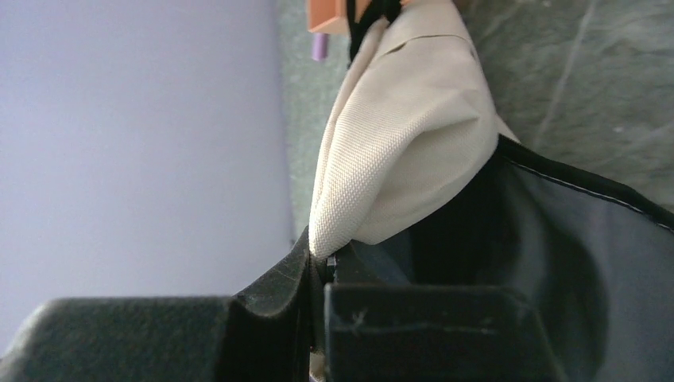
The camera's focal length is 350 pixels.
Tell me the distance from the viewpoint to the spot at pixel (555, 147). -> 0.264 m
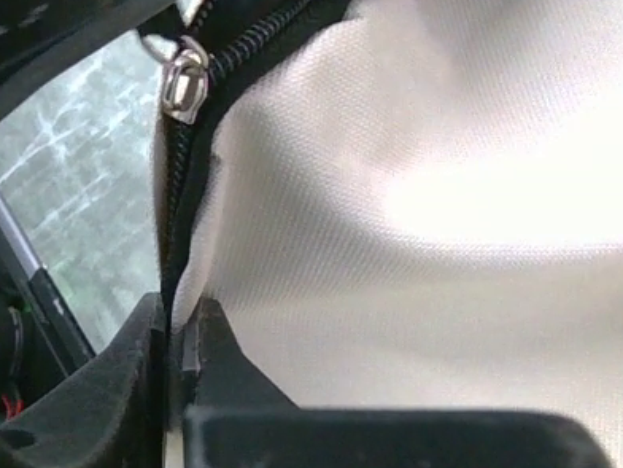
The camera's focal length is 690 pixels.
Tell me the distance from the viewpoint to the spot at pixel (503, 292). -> 0.182 m
